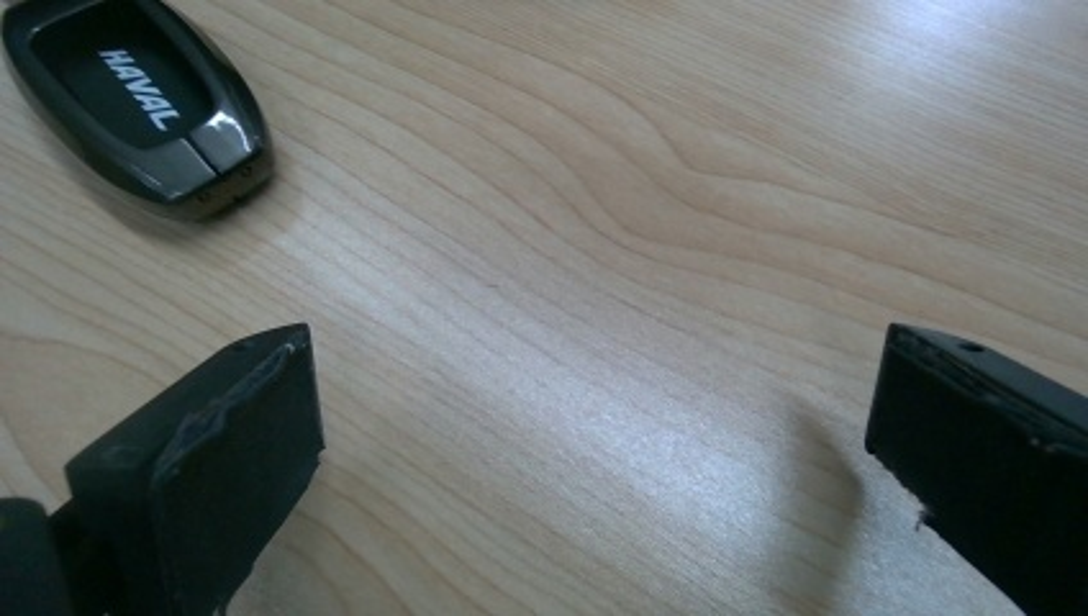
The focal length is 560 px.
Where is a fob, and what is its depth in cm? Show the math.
Position in the image: (134, 85)
Edges: (75, 150), (201, 37)
Size in the image = √((201 − 75)² + (150 − 37)²) = 169 px
Physical size ≈ 4.0 cm
Distance = focal length × physical size ÷ size in the image = 560 × 4.0 ÷ 169 = 13.3 cm
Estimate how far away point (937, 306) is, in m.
0.117
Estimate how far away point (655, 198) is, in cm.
13.1
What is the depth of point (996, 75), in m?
0.150
